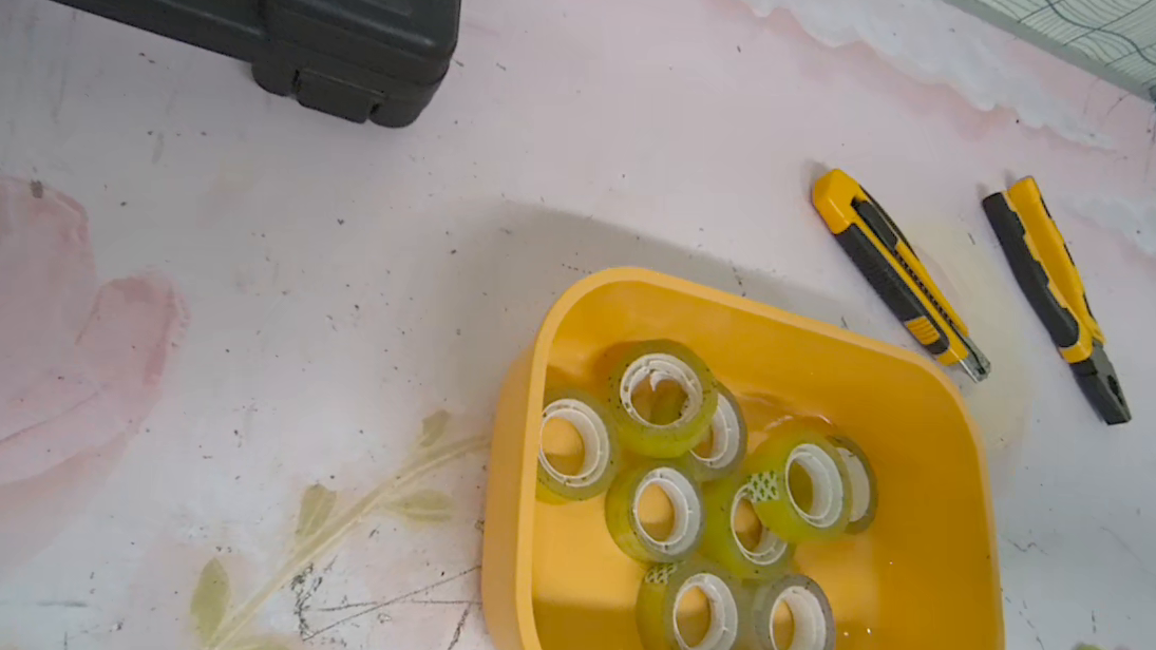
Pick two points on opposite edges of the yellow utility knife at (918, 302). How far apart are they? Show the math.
Physical size: about 15.2 cm
Endpoints: (824, 175), (975, 379)
Apparent size = sqrt((975 - 824)^2 + (379 - 175)^2) = 254 px
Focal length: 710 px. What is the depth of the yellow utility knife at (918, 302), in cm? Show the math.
Distance from the camera = focal length * physical size / apparent size = 710 * 15.2 / 254 = 42.5 cm
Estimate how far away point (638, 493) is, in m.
0.311
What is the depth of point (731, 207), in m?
0.400
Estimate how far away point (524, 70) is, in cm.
36.0
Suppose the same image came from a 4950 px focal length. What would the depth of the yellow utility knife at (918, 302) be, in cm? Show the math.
Distance from the camera = focal length * physical size / apparent size = 4950 * 15.2 / 254 = 296.2 cm
